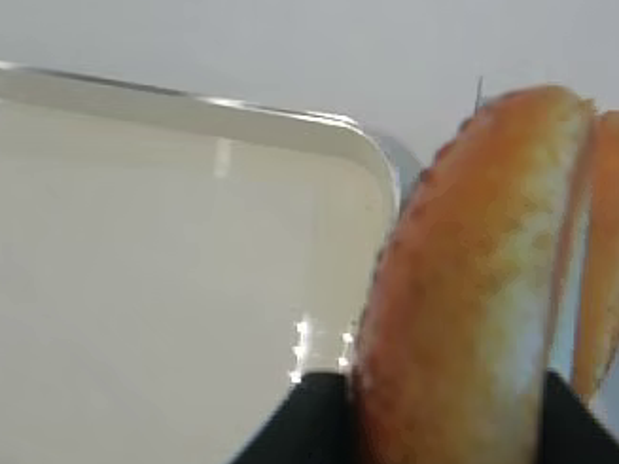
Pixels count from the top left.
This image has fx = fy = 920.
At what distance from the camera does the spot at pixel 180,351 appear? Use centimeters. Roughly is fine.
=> Estimated at 36 cm.
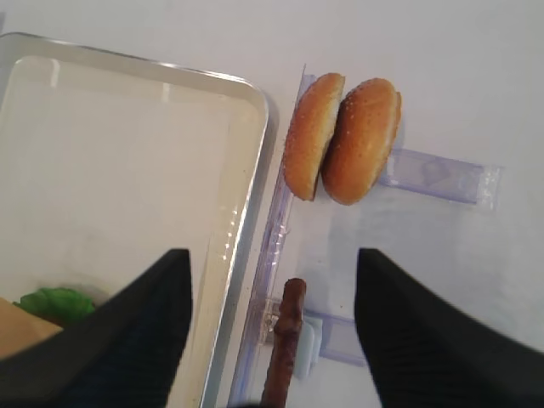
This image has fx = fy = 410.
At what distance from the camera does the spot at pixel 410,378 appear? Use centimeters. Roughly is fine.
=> Estimated at 8 cm.
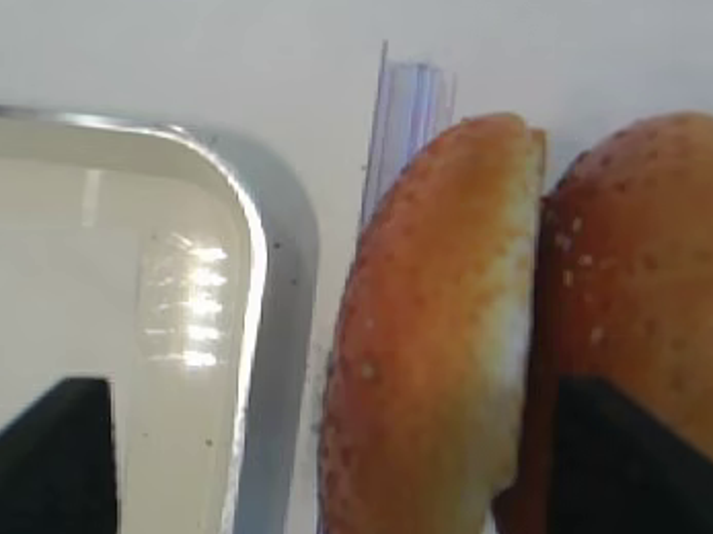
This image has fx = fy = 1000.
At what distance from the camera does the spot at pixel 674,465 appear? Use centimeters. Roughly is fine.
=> Estimated at 10 cm.
